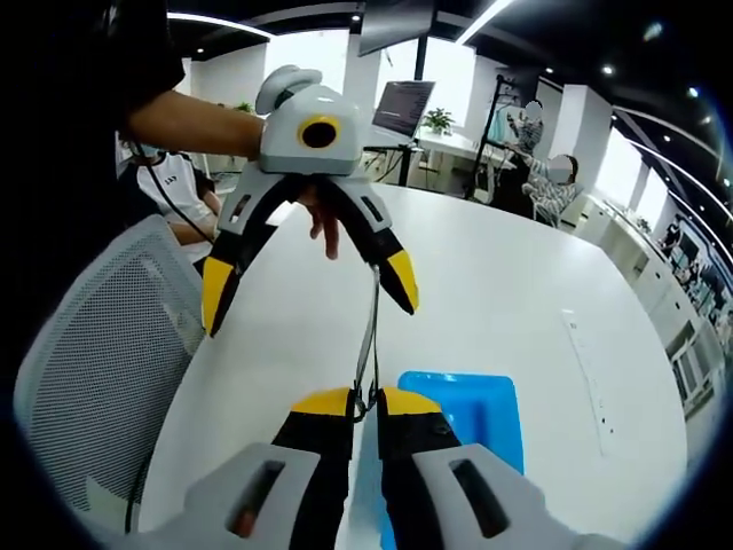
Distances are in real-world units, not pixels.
(1) How far is point (206, 395) to point (438, 100)? Tell me briefly.
Solution: Roughly 4314 mm.
(2) What is the depth value of point (380, 128)? Tell me briefly.
Solution: Approximately 839 mm.
(3) What distance is point (472, 427) from the camera at? Tell me briefly.
Solution: Roughly 208 mm.
(4) Is distance camera to point (443, 290) smaller than 200 mm? True or false?
Solution: false
(5) Say the depth of point (438, 100). Tell me briefly.
Solution: About 2989 mm.
(6) what depth is point (194, 233) at
Tell me briefly.
Solution: Somewhere near 670 mm.
(7) Give me the depth of point (206, 395). Tell me briefly.
Solution: 201 mm from the camera.
